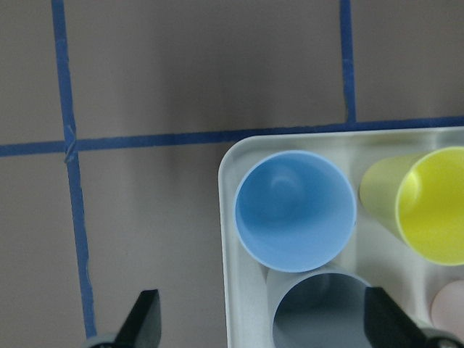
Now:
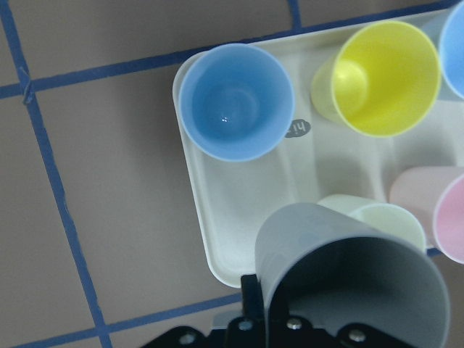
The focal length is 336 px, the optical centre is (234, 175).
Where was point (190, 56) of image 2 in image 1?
[241, 138]
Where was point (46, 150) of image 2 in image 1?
[77, 211]
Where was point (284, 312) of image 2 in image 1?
on the gripper
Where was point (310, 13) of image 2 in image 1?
[367, 110]
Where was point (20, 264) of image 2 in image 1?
[27, 326]
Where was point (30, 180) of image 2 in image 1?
[55, 239]
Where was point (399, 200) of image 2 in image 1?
[441, 316]
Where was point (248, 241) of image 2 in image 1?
hidden
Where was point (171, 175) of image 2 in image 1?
[201, 254]
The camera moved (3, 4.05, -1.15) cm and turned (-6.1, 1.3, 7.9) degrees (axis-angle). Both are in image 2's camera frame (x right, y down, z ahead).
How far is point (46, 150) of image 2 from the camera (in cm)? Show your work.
Match in image 1: (77, 211)
Lens distortion: small
With the camera's turn undone = (77, 211) rotated by (6.1, -1.3, -7.9) degrees = (73, 197)
Disparity in y = 197 - 150 = 47 px
Pixels from centre = 197 - 175 = 22 px
Depth = (focal length * move down - pixels from centre * move ahead) / disparity = (336 * 4.05 - 22 * (-1.15)) / 47 = (1360.8 - (-25.3)) / 47 = 1386.1 / 47 = 29.5 cm
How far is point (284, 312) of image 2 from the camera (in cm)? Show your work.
Match in image 1: it moves with the camera, so can't triangulate
Depth ~ 12.4 cm
